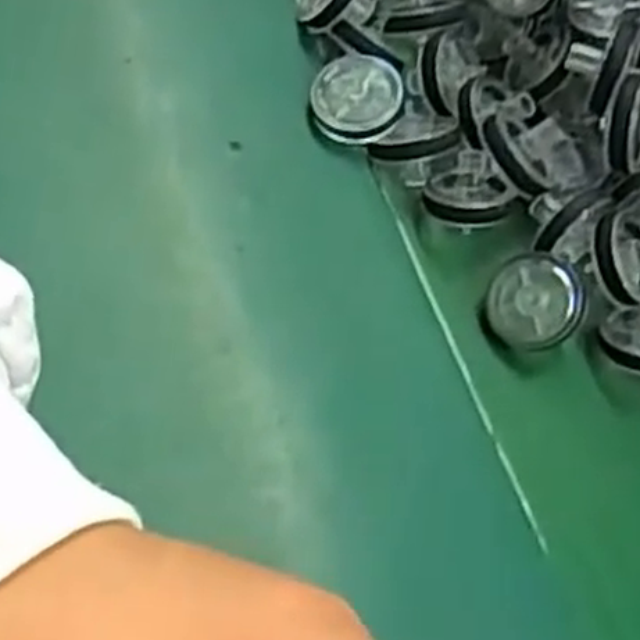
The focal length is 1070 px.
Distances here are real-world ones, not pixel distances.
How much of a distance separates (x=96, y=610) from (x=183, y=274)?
0.123 metres

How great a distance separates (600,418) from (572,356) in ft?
0.059

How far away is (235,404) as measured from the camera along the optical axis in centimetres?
26.5

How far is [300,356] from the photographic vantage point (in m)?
0.273

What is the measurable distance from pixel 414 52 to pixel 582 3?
0.048 meters

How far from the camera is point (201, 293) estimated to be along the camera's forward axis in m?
0.272

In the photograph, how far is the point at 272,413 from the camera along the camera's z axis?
0.874 feet

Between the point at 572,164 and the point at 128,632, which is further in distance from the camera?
the point at 572,164

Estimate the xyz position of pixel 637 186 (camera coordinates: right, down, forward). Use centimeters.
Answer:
(8.4, -3.5, 29.9)

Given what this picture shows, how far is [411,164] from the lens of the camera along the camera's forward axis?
0.993 feet

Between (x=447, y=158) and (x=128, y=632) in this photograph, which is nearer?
(x=128, y=632)

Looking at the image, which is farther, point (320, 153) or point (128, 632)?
point (320, 153)

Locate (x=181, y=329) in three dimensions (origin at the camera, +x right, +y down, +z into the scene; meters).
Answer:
(-0.035, 0.002, 0.268)

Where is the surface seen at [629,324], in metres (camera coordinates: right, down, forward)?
(0.080, 0.001, 0.293)

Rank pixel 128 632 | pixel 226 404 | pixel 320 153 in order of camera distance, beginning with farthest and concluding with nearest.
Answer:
pixel 320 153 > pixel 226 404 > pixel 128 632

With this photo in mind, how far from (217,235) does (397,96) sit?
62 millimetres

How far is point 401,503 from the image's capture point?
10.53 inches

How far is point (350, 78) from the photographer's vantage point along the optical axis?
29.4 cm

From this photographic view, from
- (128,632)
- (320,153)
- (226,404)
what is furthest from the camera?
(320,153)

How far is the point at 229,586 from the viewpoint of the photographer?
171mm

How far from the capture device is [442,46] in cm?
30.9

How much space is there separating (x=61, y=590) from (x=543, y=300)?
0.160 metres

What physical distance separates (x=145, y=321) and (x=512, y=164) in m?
0.107
